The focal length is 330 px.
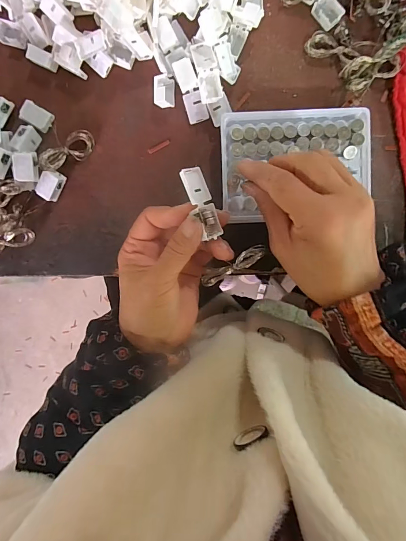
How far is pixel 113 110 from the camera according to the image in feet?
1.033

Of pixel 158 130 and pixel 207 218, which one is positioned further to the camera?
pixel 158 130

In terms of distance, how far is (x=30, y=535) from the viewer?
0.181 m

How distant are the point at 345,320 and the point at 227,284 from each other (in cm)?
61.1

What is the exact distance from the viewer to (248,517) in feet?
0.522

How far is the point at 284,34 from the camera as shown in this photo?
0.309 m

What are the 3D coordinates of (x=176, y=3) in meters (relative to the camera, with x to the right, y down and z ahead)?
(-0.024, -0.233, 0.277)

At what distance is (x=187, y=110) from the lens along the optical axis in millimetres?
309

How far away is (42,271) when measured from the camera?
0.330 m

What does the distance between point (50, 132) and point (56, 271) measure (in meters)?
0.137

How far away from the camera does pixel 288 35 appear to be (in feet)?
1.013

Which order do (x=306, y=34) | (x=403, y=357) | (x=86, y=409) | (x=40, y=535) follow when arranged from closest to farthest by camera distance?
(x=40, y=535) → (x=403, y=357) → (x=86, y=409) → (x=306, y=34)

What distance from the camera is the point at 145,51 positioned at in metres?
0.292

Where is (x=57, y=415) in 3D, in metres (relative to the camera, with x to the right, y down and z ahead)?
(-0.125, 0.122, 0.289)

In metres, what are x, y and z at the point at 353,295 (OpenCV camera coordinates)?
(0.104, 0.016, 0.238)

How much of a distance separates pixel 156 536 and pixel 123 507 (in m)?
0.023

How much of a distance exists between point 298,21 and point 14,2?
0.261 metres

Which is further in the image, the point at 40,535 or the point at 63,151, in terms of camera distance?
the point at 63,151

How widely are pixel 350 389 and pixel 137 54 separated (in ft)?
1.089

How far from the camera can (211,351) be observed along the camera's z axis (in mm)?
287

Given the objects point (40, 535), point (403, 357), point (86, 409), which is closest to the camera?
point (40, 535)

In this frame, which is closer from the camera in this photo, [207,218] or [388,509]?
[388,509]

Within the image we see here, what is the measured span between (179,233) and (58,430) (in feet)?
0.642
